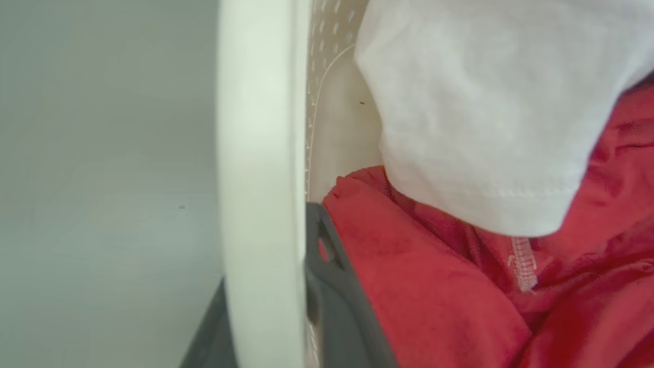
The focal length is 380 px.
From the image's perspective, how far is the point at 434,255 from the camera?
139 mm

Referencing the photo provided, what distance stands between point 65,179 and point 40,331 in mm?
92

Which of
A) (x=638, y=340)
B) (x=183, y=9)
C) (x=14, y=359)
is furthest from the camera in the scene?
(x=183, y=9)

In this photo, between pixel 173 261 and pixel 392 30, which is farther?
pixel 173 261

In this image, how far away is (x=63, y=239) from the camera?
0.21 m

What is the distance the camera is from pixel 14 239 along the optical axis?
0.664ft

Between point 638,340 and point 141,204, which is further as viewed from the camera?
point 141,204

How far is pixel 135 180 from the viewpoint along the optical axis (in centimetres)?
22.4

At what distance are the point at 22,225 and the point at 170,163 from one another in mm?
96

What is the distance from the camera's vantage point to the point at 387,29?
12.5cm

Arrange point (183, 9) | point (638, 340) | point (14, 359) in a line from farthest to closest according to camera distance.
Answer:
point (183, 9) > point (14, 359) > point (638, 340)

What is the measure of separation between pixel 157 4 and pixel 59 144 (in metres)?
0.11

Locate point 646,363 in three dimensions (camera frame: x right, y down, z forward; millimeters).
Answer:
(100, 56, 120)

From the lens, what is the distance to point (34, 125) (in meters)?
0.22

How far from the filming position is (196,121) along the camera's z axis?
238 millimetres

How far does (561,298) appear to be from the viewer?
5.52 inches

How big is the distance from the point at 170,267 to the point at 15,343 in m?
0.10

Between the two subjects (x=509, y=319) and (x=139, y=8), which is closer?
(x=509, y=319)

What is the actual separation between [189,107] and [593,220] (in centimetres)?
21.6

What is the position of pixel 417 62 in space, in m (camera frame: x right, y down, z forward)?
(0.028, -0.037, 0.122)

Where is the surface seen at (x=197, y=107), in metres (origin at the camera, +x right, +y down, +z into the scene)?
(-0.084, -0.050, 0.240)

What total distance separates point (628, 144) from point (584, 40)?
45mm

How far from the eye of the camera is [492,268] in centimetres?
14.9
